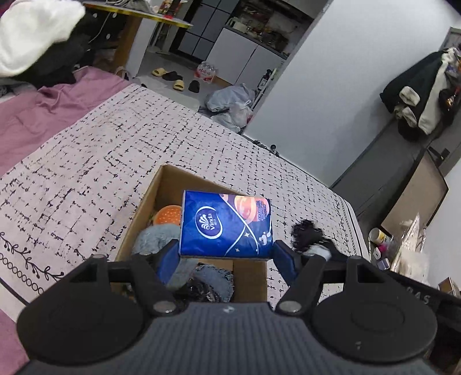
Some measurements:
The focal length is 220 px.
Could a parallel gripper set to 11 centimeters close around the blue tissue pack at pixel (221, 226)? yep
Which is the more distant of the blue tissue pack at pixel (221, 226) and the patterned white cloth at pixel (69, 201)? the patterned white cloth
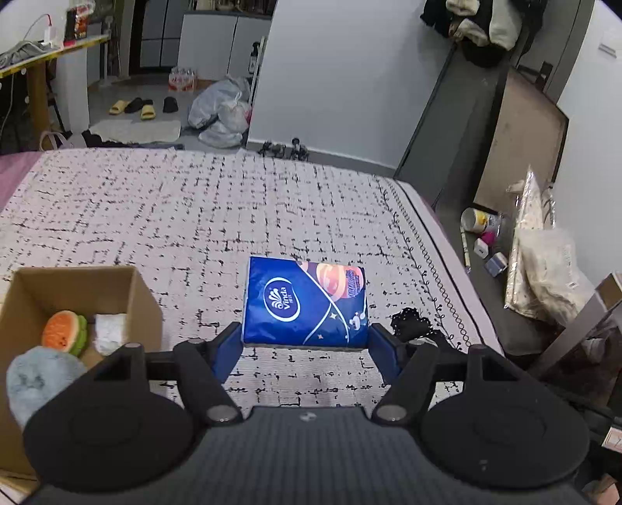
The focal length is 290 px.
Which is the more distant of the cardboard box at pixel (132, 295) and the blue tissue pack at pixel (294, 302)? the cardboard box
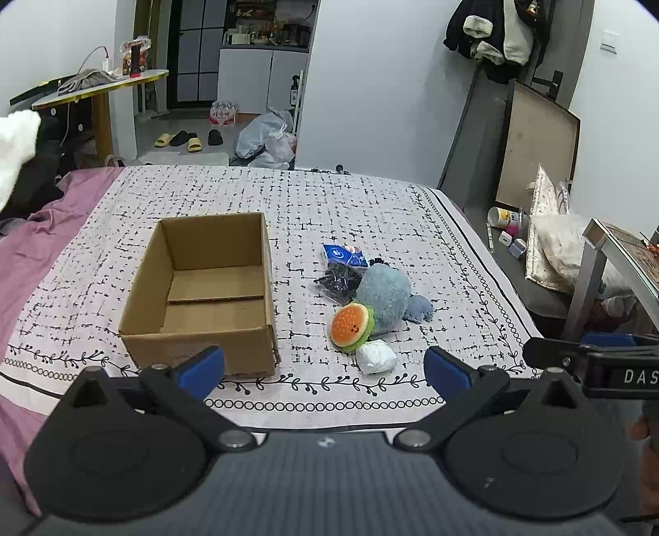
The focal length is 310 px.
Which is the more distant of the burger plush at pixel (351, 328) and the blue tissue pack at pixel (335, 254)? the blue tissue pack
